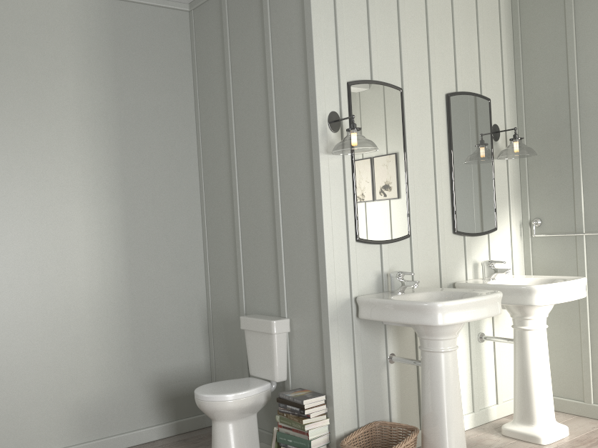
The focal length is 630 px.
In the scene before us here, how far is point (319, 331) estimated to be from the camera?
329 cm

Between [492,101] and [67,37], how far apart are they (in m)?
2.65

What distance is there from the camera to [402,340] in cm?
358

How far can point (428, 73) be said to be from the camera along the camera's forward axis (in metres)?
3.81

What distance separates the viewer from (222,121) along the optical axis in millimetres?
3903

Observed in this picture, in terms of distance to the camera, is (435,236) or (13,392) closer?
(13,392)

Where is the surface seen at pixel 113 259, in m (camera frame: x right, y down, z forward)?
(-1.12, 0.21, 3.71)

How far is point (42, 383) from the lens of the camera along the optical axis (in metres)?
3.40

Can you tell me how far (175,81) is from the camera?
4052 mm

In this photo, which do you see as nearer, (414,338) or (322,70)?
(322,70)

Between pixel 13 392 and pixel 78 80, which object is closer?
pixel 13 392

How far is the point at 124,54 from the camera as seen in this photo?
3824 millimetres

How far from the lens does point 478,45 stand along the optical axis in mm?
4130

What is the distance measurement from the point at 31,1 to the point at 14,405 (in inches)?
89.1

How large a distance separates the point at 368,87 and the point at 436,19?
2.54 ft

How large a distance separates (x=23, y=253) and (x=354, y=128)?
191 centimetres

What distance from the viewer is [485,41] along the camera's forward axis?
13.7ft

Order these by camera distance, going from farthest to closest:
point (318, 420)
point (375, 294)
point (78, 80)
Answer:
point (78, 80) > point (375, 294) > point (318, 420)

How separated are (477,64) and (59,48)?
254 cm

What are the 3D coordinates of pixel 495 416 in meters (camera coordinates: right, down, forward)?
(1.22, 1.20, 4.07)

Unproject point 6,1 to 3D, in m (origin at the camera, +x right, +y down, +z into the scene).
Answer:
(-1.61, -1.24, 3.38)

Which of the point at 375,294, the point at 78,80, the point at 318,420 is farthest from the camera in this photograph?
the point at 78,80

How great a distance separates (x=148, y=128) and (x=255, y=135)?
0.74 metres
